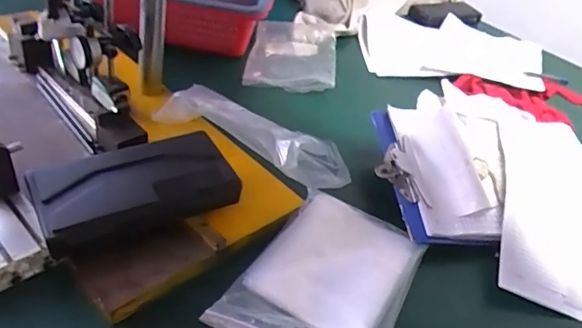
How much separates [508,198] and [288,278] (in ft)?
0.944

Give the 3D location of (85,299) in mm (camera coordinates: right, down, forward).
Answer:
(-187, 123, 472)

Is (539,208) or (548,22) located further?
(548,22)

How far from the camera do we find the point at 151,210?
0.499m

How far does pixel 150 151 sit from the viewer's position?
553 mm

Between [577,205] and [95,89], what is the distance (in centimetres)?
62.6

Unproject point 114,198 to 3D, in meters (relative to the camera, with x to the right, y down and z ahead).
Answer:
(-0.169, 0.033, 0.497)

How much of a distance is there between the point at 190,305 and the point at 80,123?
26.0 centimetres

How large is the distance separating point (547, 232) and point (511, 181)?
0.073 meters

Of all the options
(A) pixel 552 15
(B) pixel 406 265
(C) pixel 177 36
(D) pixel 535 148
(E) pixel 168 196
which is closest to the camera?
(E) pixel 168 196

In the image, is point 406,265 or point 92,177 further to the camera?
point 406,265

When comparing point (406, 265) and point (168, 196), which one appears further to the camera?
point (406, 265)

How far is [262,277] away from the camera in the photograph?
0.518 metres

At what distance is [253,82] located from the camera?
79.8 centimetres

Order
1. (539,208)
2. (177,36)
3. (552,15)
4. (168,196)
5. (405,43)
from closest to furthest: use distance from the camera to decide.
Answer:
(168,196)
(539,208)
(177,36)
(405,43)
(552,15)

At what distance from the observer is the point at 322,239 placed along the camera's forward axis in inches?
22.43

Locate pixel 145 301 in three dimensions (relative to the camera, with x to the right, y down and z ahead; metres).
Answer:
(-0.135, 0.127, 0.481)

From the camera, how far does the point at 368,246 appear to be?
1.890 feet

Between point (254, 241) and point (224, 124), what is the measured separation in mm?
143

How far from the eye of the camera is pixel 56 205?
0.475 m

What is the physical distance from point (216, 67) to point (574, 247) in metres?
0.545

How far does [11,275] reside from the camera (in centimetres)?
46.6

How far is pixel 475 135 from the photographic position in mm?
695
